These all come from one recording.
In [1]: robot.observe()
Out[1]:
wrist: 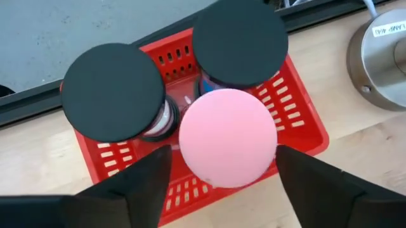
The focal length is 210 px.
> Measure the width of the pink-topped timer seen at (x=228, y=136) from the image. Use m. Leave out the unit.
0.043
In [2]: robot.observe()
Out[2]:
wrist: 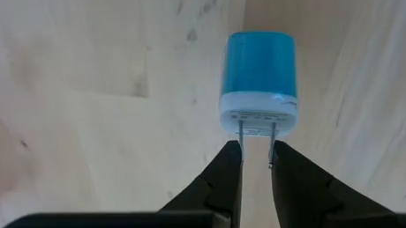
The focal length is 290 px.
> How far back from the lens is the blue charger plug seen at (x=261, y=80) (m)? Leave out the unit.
0.104
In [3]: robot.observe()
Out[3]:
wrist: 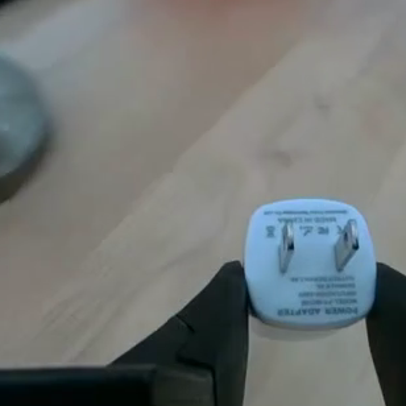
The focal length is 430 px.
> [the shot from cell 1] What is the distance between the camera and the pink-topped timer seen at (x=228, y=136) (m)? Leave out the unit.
0.090
